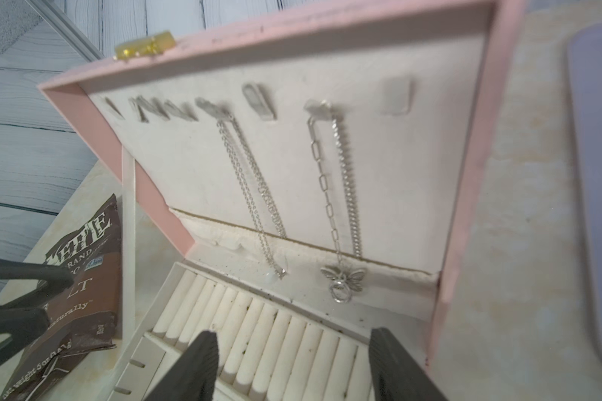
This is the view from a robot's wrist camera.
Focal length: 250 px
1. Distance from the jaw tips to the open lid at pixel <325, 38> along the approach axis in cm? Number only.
2.8
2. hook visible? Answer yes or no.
Yes
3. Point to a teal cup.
Teal cup not found
